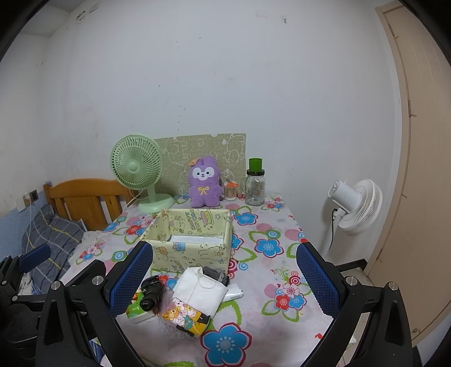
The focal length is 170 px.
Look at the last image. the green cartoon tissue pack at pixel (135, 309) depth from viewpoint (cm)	24.4
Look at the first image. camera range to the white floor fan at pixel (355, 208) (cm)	62.5
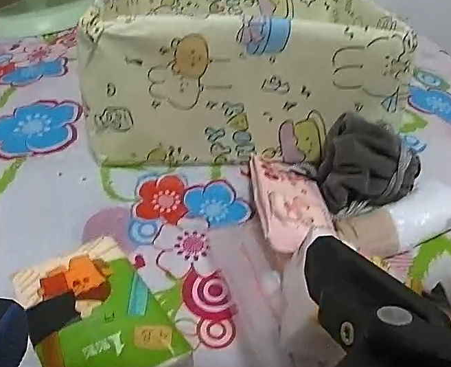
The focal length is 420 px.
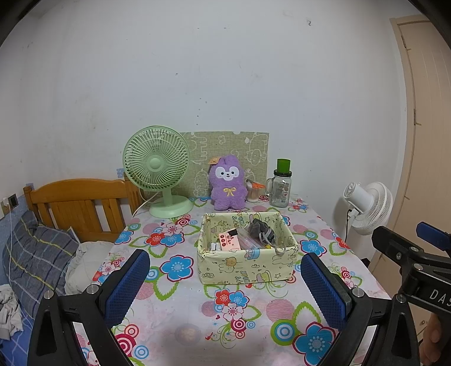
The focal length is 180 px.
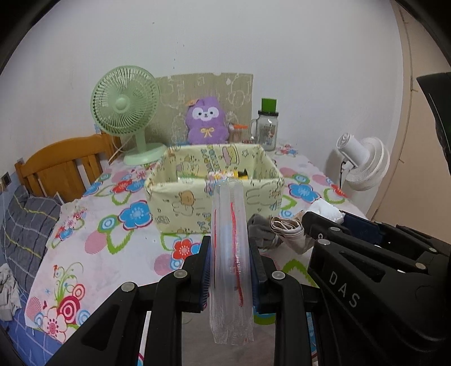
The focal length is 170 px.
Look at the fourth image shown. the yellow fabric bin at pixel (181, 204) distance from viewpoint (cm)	23.1
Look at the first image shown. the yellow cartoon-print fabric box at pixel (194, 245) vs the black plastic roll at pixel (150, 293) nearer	black plastic roll
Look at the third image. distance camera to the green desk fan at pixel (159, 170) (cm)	52.1
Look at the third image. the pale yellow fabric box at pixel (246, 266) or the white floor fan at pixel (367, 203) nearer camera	pale yellow fabric box
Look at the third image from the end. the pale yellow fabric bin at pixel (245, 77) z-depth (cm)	22.6
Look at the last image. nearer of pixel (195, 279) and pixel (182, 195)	pixel (195, 279)
